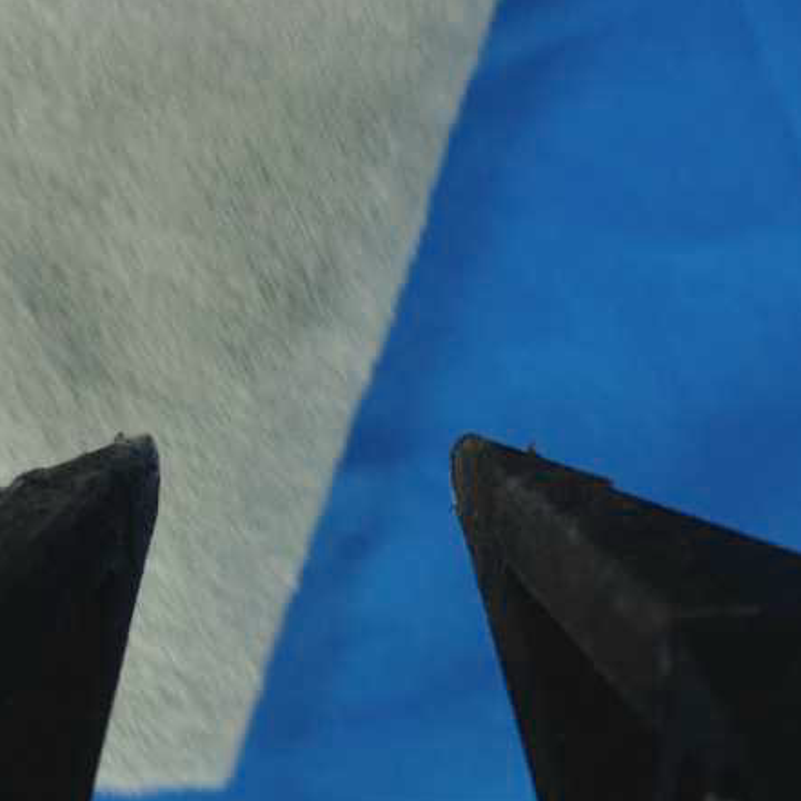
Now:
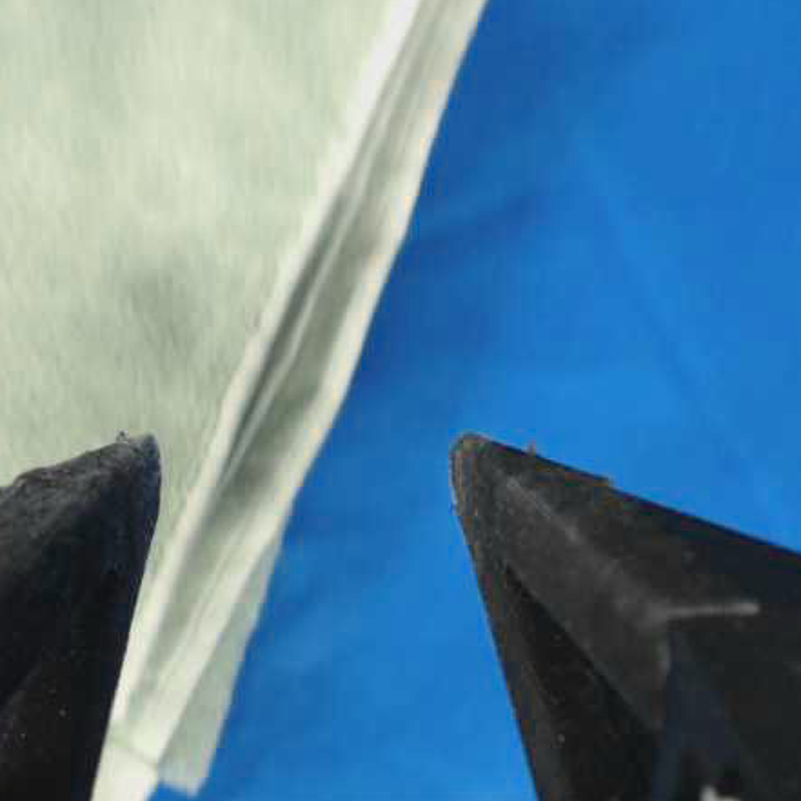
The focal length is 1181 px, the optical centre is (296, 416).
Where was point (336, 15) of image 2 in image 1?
out of view
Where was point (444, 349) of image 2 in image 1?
[521, 214]
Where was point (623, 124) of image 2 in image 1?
out of view
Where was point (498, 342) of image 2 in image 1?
[589, 201]
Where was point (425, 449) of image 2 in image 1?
[499, 348]
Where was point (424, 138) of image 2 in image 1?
out of view
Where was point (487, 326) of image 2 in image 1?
[576, 179]
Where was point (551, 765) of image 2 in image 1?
on the gripper
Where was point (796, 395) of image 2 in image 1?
out of view
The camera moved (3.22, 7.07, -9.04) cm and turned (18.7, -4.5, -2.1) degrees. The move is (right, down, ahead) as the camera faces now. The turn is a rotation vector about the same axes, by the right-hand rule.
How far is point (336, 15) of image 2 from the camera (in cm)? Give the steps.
Match in image 1: out of view, so can't triangulate
Estimated depth ≈ 36.5 cm
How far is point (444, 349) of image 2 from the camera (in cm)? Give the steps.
Match in image 1: (521, 214)
Lens distortion: small
Without the rotation = (521, 214) rotated by (-18.7, 4.5, 2.1) degrees = (620, 613)
Disparity in y = 613 - 349 = 264 px
Pixels from centre = 613 - 416 = 197 px
Depth = (focal length · move down - pixels from centre · move ahead) / disparity = (1181 · 7.07 - 197 · (-9.04)) / 264 = (8349.67 - (-1780.88)) / 264 = 10130.55 / 264 = 38.4 cm
